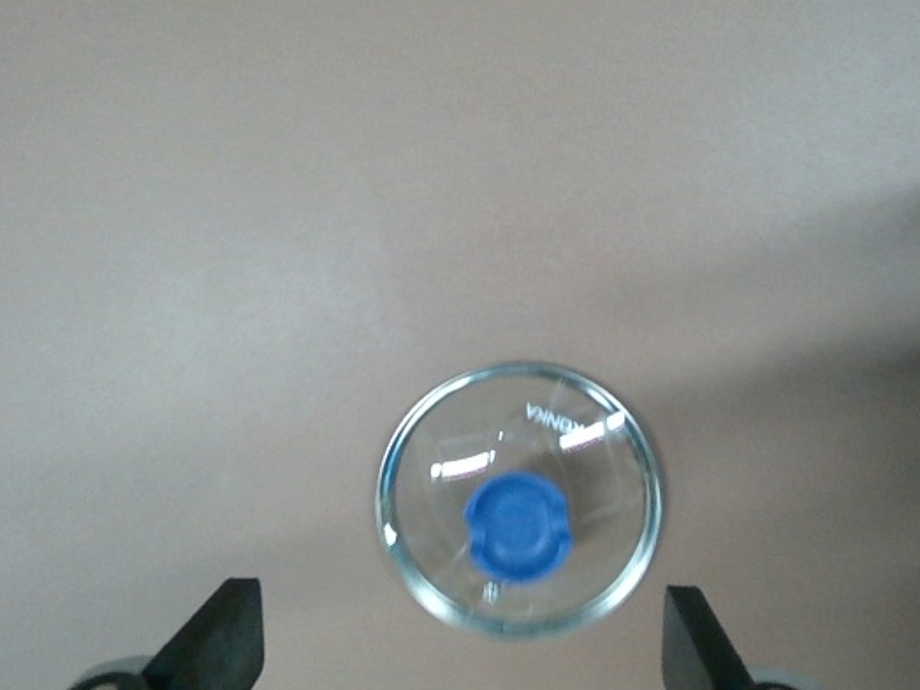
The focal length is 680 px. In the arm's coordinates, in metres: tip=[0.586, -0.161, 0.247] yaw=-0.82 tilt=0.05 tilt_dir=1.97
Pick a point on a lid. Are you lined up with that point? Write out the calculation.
Lid: pixel (519, 500)
Where the gripper would land: (508, 438)
Offset right in the picture ≈ 0.007 m
Offset up in the picture ≈ -0.026 m
Picture right, in the arm's axes = (cos(yaw), sin(yaw)) = (cos(-0.82), sin(-0.82)) = (0.682, -0.731)
Picture up, in the arm's axes = (-sin(yaw), cos(yaw)) = (0.731, 0.682)
Move = offset right · picture right + offset up · picture up = 0.007 · (0.682, -0.731) + (-0.026) · (0.731, 0.682) = (-0.014, -0.023) m
Goal = tip + move = (0.586, -0.161) + (-0.014, -0.023) = (0.572, -0.184) m
Length of the move = √((-0.014)² + (-0.023)²) = 0.027 m
Lined up (within 0.02 m)? 0.027 ≥ 0.02, so no
